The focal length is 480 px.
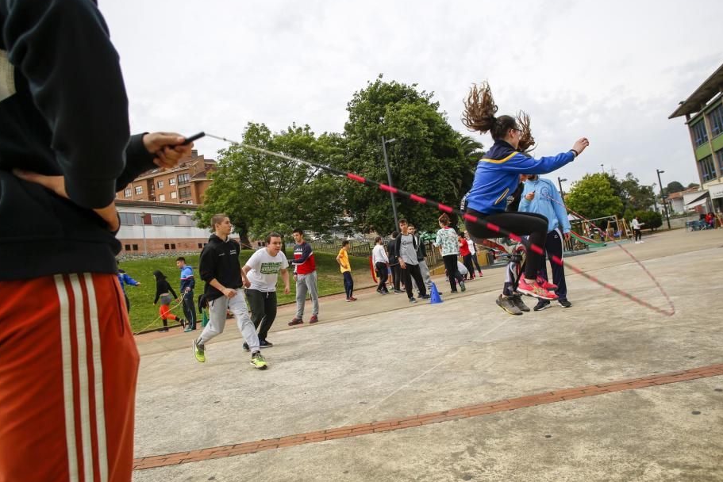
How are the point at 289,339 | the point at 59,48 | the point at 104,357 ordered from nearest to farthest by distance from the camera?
the point at 59,48 < the point at 104,357 < the point at 289,339

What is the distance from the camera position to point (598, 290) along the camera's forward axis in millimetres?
7856

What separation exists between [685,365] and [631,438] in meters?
1.35

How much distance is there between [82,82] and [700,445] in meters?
2.83

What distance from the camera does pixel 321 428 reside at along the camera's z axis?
322 centimetres

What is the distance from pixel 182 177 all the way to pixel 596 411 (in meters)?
83.8

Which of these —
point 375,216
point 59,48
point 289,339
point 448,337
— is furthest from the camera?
point 375,216

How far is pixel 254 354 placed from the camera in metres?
5.78

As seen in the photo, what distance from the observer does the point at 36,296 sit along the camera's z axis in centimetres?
114

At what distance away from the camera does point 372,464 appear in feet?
8.32

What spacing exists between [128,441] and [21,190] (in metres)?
0.73

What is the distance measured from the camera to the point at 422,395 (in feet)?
11.9

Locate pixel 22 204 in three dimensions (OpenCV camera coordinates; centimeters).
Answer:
(-81, -9, 116)

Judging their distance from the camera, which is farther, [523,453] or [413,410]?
[413,410]

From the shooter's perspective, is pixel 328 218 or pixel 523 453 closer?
pixel 523 453

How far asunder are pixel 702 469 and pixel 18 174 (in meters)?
2.74

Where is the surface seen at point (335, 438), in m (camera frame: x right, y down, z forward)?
(-0.16, 1.24, 2.99)

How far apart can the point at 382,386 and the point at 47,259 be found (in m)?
3.22

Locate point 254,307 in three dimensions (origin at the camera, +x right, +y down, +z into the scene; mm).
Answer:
(-1705, 1056, 7619)

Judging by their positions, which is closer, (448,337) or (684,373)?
(684,373)

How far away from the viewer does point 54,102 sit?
1022 mm

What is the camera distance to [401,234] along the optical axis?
41.4 ft

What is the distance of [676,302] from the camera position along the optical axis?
5.61 m
